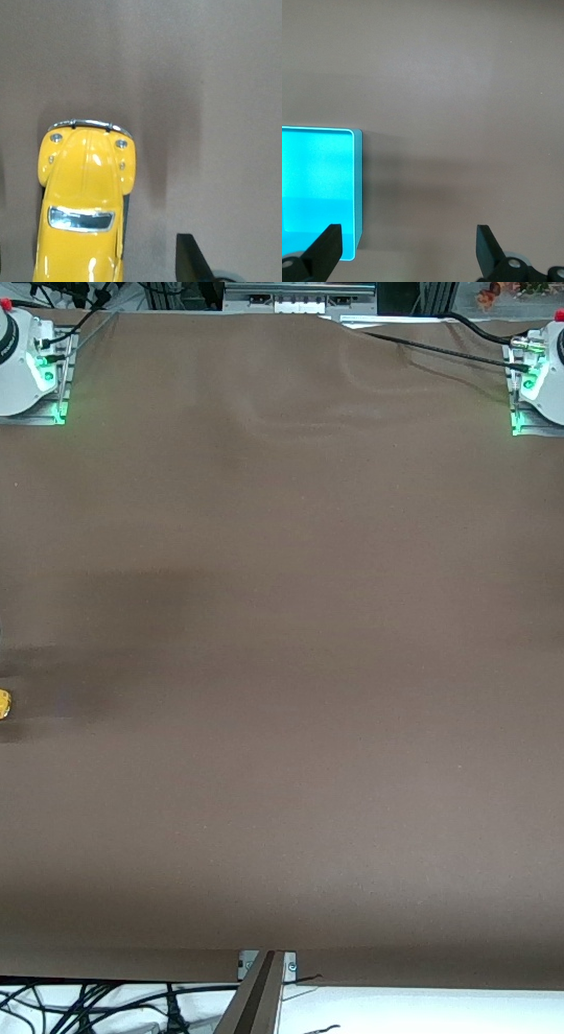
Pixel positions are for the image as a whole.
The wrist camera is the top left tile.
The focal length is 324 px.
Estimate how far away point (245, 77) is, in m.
0.165
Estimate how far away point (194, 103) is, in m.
0.166
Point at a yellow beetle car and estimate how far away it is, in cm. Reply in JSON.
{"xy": [82, 217], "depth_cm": 14.3}
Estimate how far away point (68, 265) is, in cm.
14.4
